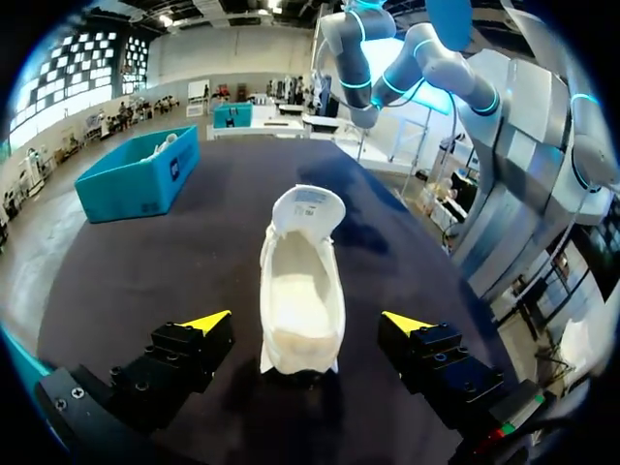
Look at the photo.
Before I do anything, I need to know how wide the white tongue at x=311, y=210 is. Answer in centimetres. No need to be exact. 7 centimetres
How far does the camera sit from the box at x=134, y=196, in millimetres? 336 millimetres
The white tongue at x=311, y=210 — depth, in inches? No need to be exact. 8 inches
